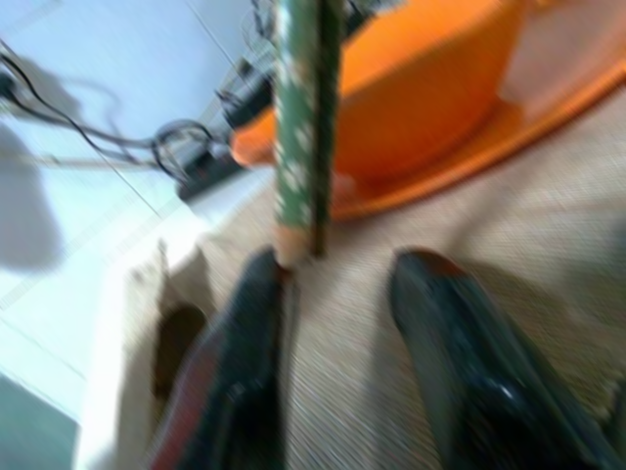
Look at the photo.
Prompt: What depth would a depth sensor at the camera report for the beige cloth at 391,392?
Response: approx. 0.095 metres

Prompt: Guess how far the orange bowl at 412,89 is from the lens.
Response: approx. 0.137 metres

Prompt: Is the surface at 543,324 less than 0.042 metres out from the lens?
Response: nope

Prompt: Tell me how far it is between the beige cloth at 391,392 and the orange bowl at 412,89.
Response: approx. 0.100 metres

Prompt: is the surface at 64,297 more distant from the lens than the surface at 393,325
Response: yep

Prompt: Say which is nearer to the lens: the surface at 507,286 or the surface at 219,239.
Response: the surface at 507,286

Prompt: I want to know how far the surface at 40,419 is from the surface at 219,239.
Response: approx. 0.589 metres

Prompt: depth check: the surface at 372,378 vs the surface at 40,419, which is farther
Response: the surface at 40,419

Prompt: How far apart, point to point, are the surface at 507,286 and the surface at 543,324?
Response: approx. 0.015 metres

